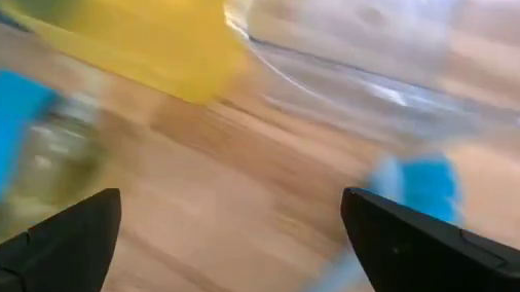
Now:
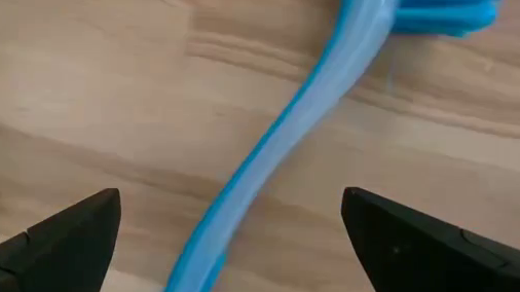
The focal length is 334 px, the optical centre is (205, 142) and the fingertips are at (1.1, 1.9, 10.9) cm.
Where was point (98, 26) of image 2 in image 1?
[217, 193]
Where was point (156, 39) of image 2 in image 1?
[250, 209]
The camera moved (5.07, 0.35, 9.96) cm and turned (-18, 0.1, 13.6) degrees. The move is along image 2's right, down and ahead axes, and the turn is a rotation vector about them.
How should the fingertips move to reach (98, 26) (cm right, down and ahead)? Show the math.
Same point in image 1: (217, 193)
Lens distortion: small
Without the rotation = (217, 193) rotated by (18, -0.1, -13.6) degrees = (216, 84)
Parallax in x = 216 - 98 = 118 px
Pixels from centre = 216 - 205 = 11 px
Depth = (focal length · move right - pixels from centre · move ahead) / parallax = (334 · 5.07 - 11 · 9.96) / 118 = (1693.38 - 109.56) / 118 = 1583.82 / 118 = 13.4 cm
Right of the camera = (x - centre x) · depth / focal length = (98 - 205) · 13.4 / 334 = -4.3 cm
Down from the camera = (y - centre y) · depth / focal length = (26 - 142) · 13.4 / 334 = -4.7 cm
Offset = (right, down, depth) - fingertips = (-4.3, -4.7, 13.4) - (1.1, 1.9, 10.9) = (-5.4, -6.6, 2.5) cm
Between the fingers? no
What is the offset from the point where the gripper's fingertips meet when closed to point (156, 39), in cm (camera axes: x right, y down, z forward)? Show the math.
Same point in image 1: (250, 209)
Lens distortion: small
Without the rotation = (250, 209) rotated by (18, -0.1, -13.6) degrees = (251, 92)
Parallax in x = 251 - 156 = 95 px
Pixels from centre = 251 - 205 = 46 px
Depth = (focal length · move right - pixels from centre · move ahead) / parallax = (334 · 5.07 - 46 · 9.96) / 95 = (1693.38 - 458.16) / 95 = 1235.22 / 95 = 13.0 cm
Right of the camera = (x - centre x) · depth / focal length = (156 - 205) · 13.0 / 334 = -1.9 cm
Down from the camera = (y - centre y) · depth / focal length = (39 - 142) · 13.0 / 334 = -4.0 cm
Offset = (right, down, depth) - fingertips = (-1.9, -4.0, 13.0) - (1.1, 1.9, 10.9) = (-3.0, -5.9, 2.1) cm
Between the fingers? no
